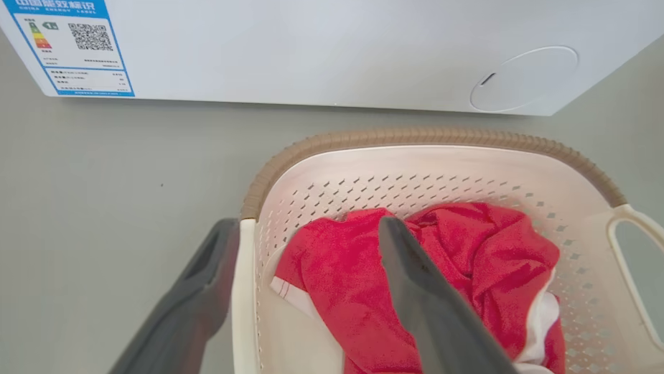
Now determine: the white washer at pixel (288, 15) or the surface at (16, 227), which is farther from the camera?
The surface at (16, 227).
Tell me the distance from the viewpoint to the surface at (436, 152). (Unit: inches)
Approximately 10.8 in.
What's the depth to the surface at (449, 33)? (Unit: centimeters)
Approximately 27.1 cm.
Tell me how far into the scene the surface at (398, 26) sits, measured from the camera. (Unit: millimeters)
Approximately 257 mm.
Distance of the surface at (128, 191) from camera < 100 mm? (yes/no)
No.
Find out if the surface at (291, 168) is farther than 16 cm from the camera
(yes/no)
Yes.
